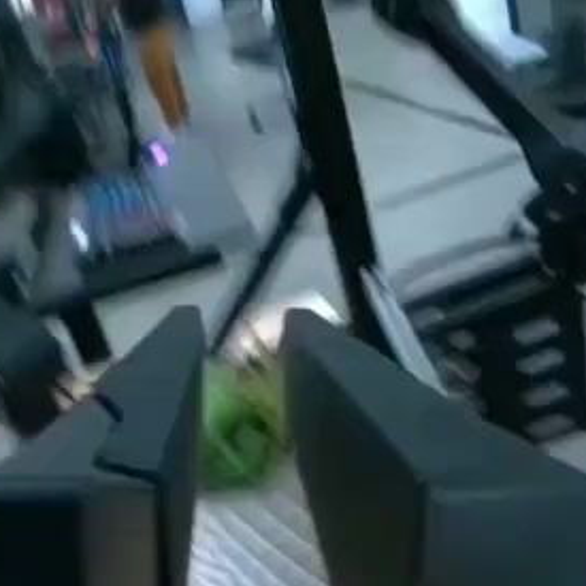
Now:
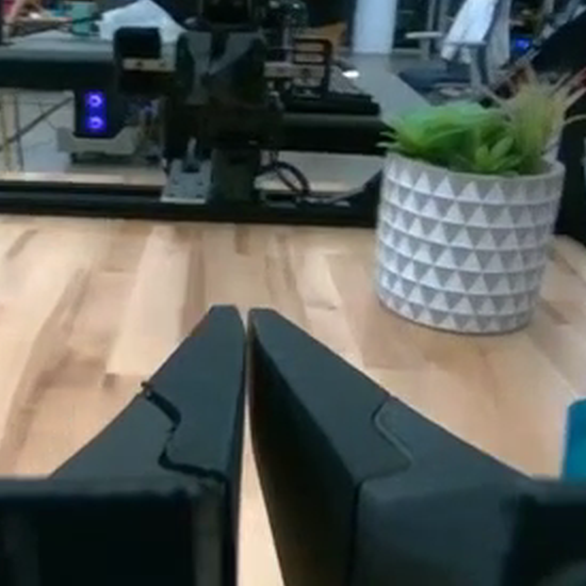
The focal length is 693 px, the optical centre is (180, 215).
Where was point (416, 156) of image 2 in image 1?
hidden
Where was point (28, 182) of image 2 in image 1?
out of view
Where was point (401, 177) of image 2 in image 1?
hidden
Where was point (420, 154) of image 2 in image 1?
hidden
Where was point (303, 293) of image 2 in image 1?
out of view
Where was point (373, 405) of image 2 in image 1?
on the gripper
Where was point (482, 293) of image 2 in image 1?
out of view
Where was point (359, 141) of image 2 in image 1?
hidden
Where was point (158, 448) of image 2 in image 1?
on the gripper
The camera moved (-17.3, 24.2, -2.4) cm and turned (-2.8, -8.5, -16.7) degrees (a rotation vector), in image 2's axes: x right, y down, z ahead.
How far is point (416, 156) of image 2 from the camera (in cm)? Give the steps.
In image 1: hidden, so can't triangulate
Depth ≈ 52.9 cm
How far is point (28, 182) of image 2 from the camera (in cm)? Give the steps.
In image 1: out of view, so can't triangulate
Depth ≈ 79.6 cm
